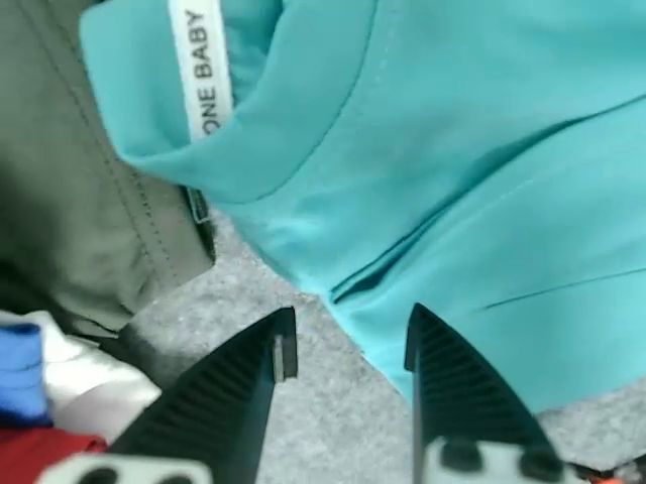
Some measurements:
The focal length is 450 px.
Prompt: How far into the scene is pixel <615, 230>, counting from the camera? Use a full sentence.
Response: Pixel <615, 230> lies at roughly 15.2 centimeters from the camera.

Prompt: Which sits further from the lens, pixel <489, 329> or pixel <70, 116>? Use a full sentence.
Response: In terms of distance to the camera, between pixel <70, 116> and pixel <489, 329> the larger belongs to pixel <489, 329>.

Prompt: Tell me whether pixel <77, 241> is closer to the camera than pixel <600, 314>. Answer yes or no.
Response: yes

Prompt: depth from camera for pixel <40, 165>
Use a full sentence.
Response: By my estimate, pixel <40, 165> is 11.9 centimeters from the camera.

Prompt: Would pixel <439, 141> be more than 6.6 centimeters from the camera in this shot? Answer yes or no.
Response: yes

